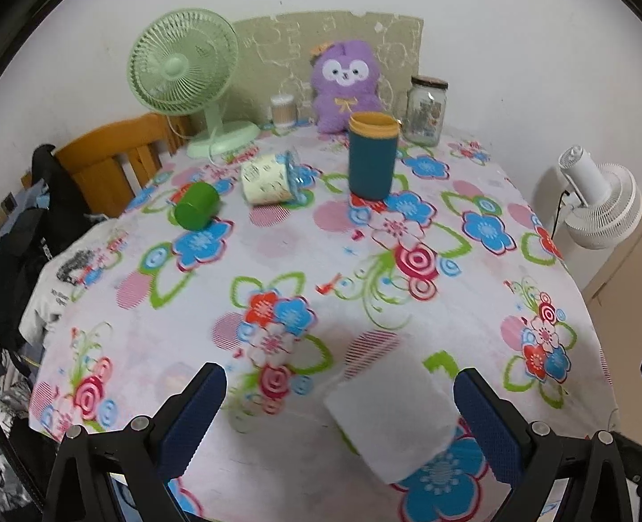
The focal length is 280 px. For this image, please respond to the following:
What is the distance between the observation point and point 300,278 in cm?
27.4

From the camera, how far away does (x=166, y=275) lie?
0.29m

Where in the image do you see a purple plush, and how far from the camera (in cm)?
(347, 85), 46.2 cm

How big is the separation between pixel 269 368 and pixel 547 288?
320 millimetres

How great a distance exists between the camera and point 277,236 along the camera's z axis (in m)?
0.32

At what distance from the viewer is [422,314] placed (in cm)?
23.6

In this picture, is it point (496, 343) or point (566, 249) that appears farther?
point (566, 249)

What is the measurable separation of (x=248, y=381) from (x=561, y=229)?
90.8 cm

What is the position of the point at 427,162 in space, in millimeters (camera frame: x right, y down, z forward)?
(187, -181, 444)

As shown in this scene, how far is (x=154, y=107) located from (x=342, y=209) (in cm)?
42.2

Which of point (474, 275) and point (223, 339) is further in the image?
point (474, 275)

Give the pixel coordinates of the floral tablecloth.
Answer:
(380,262)

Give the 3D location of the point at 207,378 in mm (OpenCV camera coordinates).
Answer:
(-44, 44, 92)

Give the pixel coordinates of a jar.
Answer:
(427, 110)

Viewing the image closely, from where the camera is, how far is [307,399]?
0.19 m

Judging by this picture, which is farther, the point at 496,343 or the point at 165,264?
the point at 165,264

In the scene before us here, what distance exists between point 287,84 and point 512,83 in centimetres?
55.6

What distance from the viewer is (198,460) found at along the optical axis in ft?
0.51

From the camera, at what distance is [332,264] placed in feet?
0.93

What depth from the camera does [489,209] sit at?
0.35 meters

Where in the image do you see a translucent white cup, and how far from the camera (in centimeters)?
(269, 180), 31.9 centimeters

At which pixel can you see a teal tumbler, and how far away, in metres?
(373, 157), 0.309 metres

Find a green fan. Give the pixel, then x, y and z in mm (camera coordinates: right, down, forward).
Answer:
(188, 74), at (-228, -322, 347)
